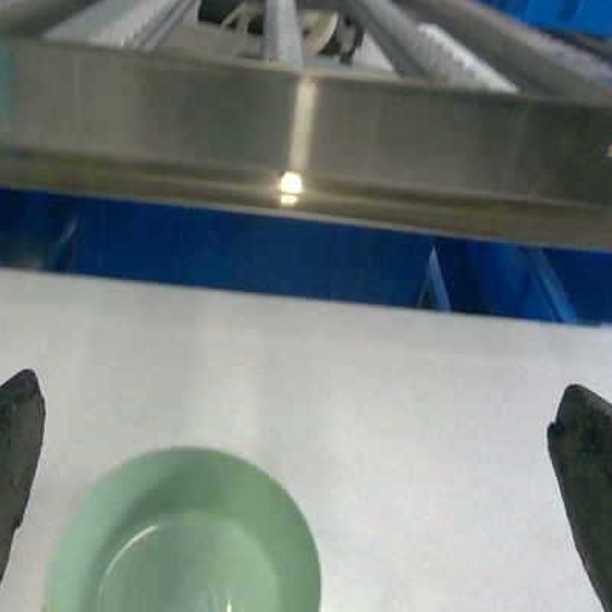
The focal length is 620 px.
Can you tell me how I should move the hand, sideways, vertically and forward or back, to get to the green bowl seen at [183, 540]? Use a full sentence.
The three-part move needed to put the fingertips on the green bowl seen at [183, 540] is 0.043 m to the left, 0.222 m down and 0.127 m forward.

